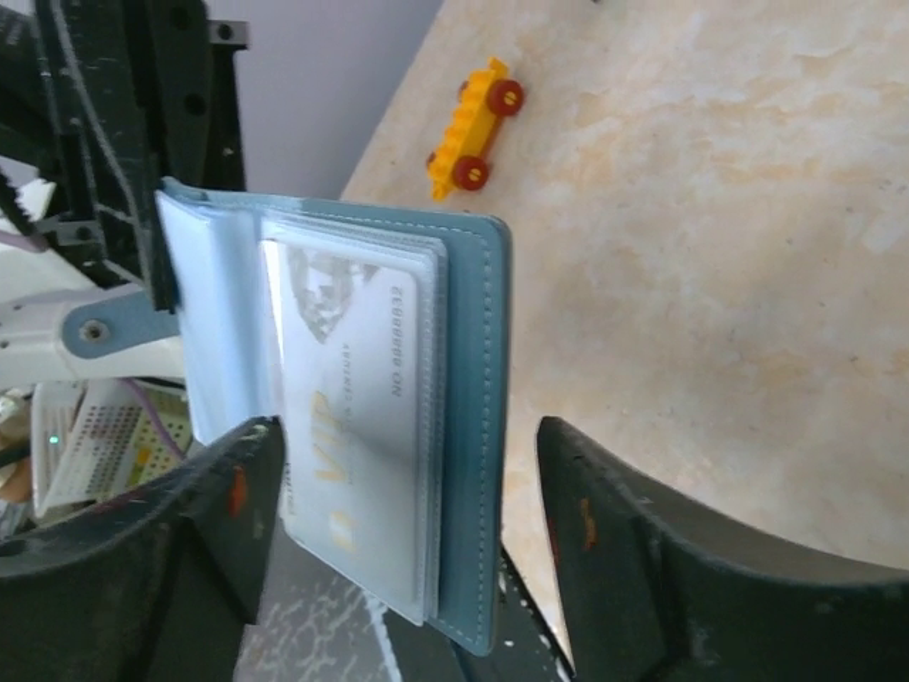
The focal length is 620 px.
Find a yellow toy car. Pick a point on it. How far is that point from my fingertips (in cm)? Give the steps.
Where the fingertips would meet: at (405, 430), depth: about 14.9 cm
Yellow toy car: at (490, 93), depth: about 48.1 cm
Forward = object depth - fingertip depth = 48.1 - 14.9 = 33.2 cm
Right of the fingertips: about 5.8 cm
Down from the fingertips: about -21.8 cm
Straight-line distance = sqrt(forward^2 + right^2 + down^2) = sqrt(33.2^2 + 5.8^2 + (-21.8)^2) = 40.1 cm
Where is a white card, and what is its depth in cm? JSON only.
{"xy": [344, 299], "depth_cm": 13.6}
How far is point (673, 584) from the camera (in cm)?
7.0
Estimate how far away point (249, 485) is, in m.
0.117
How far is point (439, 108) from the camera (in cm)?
59.8
